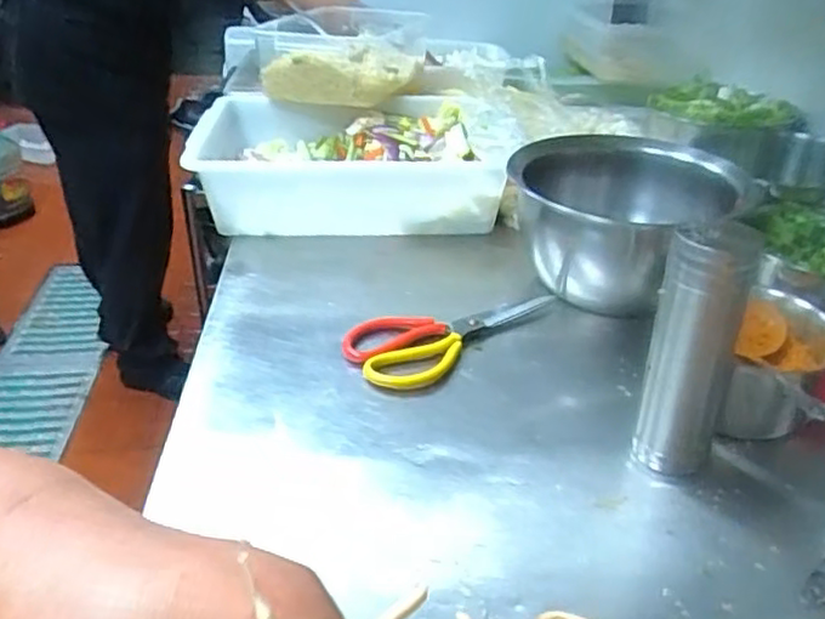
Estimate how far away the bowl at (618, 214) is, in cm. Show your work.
Edges: (518, 200), (759, 200)
Physical size: about 28.7 cm
Apparent size = 759 - 518 = 241 px
Focal length: about 750 px
Distance from the camera = focal length * physical size / apparent size = 750 * 28.7 / 241 = 89.3 cm
